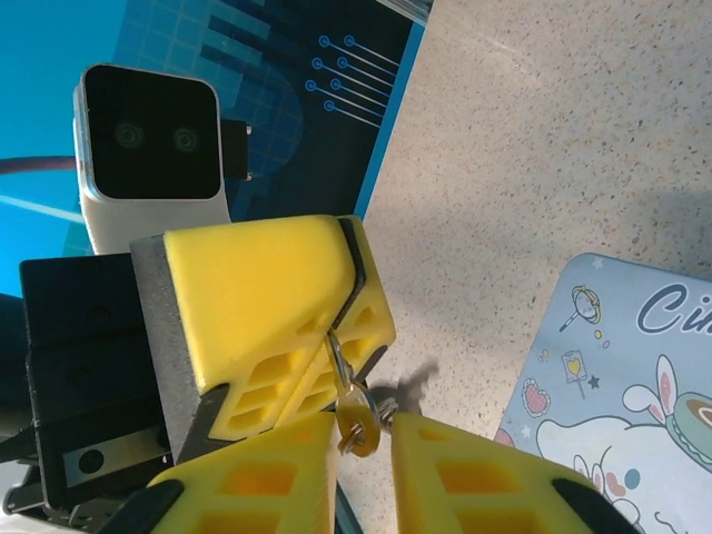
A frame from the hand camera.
Tell me the distance between the camera and the point at <635, 95>. Use inches.
About 11.9 inches.
What's the distance to the point at <134, 204> from the camera position (inches)?
About 5.5 inches.
Estimate how far from the lens the point at <443, 324> is. Use inches.
About 17.1 inches.
Length of the straight line joining the point at <406, 339> and the point at <391, 139> (inches)?
About 13.4 inches.
